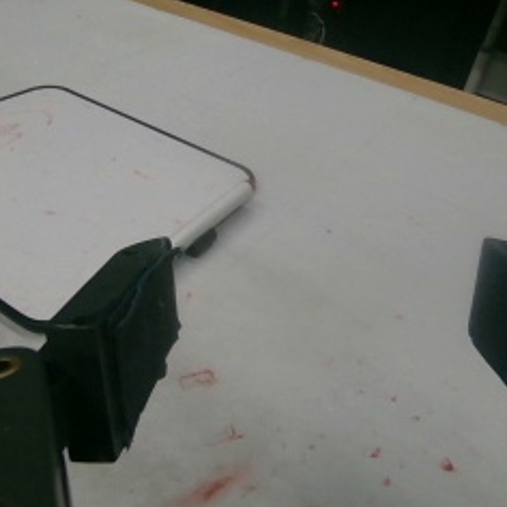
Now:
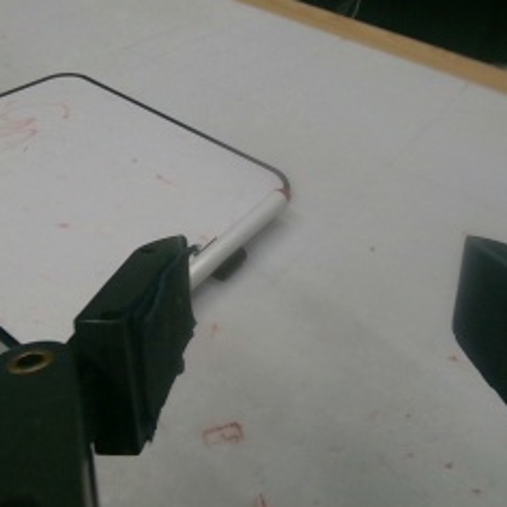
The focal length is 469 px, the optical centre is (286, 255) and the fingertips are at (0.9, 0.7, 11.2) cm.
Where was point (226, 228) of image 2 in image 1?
[198, 213]
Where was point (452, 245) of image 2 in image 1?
[404, 231]
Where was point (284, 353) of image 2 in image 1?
[251, 315]
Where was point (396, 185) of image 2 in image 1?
[352, 180]
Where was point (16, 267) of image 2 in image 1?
[7, 247]
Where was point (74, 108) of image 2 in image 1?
[56, 115]
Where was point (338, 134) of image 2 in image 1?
[299, 137]
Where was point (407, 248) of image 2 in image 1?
[362, 231]
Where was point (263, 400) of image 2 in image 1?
[233, 352]
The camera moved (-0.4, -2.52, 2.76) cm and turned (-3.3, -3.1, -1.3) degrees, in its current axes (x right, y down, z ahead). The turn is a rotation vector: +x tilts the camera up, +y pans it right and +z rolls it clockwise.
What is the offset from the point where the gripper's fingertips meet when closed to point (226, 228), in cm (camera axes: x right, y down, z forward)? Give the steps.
Match in image 1: (198, 213)
Lens distortion: small
Corrected for the turn = (198, 213) rotated by (3.3, 3.1, 1.3) degrees = (225, 184)
Shift in y = 184 - 228 = -44 px
Pixels from centre = 184 - 255 = -71 px
Depth = (focal length * move down - pixels from centre * move ahead) / shift = (469 * (-2.52) - (-71) * 2.76) / (-44) = (-1181.88 - (-195.96)) / (-44) = -985.92 / (-44) = 22.4 cm
Right of the camera = (x - centre x) * depth / focal length = (226 - 286) * 22.4 / 469 = -2.9 cm
Down from the camera = (y - centre y) * depth / focal length = (228 - 255) * 22.4 / 469 = -1.3 cm
From the fingertips = (right, down, depth) - fingertips = (-2.9, -1.3, 22.4) - (0.9, 0.7, 11.2) = (-3.8, -2.0, 11.2) cm
Would closing now pinch that exact spot? no
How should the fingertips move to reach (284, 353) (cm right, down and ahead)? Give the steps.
Match in image 1: (251, 315)
Lens distortion: small
Corrected for the turn = (251, 315) rotated by (3.3, 3.1, 1.3) degrees = (276, 287)
Shift in y = 287 - 353 = -66 px
Pixels from centre = 287 - 255 = 32 px
Depth = (focal length * move down - pixels from centre * move ahead) / shift = (469 * (-2.52) - 32 * 2.76) / (-66) = (-1181.88 - 88.32) / (-66) = -1270.2 / (-66) = 19.2 cm
Right of the camera = (x - centre x) * depth / focal length = (284 - 286) * 19.2 / 469 = -0.1 cm
Down from the camera = (y - centre y) * depth / focal length = (353 - 255) * 19.2 / 469 = 4.0 cm
From the fingertips = (right, down, depth) - fingertips = (-0.1, 4.0, 19.2) - (0.9, 0.7, 11.2) = (-1.0, 3.3, 8.0) cm
Would closing now pinch that exact spot? no
